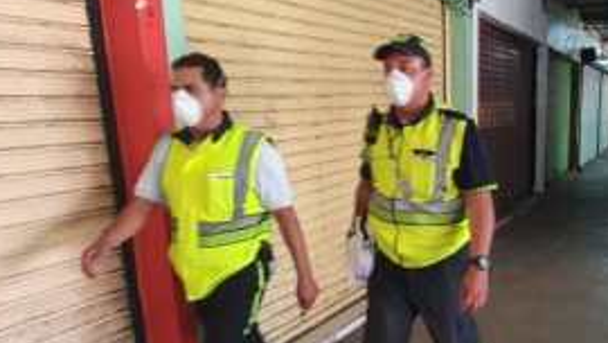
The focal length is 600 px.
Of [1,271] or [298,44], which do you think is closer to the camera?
[1,271]

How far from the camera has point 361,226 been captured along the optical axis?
8.72 feet

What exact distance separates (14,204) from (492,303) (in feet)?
11.2

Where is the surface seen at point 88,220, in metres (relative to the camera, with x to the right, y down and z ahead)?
(-0.84, 0.22, 2.67)

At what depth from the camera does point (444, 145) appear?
7.37 feet

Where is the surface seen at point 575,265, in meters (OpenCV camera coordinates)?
(2.70, 0.92, 5.44)

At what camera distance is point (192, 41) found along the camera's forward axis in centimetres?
305

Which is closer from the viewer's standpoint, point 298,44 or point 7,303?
point 7,303

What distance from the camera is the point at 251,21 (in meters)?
3.47

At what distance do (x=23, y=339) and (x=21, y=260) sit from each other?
0.99 ft

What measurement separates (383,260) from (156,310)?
3.48 feet

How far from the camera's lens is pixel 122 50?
270cm

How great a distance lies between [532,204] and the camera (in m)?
8.88

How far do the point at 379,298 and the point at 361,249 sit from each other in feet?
0.83

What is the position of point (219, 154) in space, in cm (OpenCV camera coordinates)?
(-28, -5, 232)

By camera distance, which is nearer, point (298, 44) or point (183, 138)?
point (183, 138)

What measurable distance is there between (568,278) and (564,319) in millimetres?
1097

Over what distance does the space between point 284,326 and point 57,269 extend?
1551 millimetres

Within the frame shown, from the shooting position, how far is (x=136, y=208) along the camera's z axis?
2.52 m

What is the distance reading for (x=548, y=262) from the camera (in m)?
5.59

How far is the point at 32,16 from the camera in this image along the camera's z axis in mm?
2518
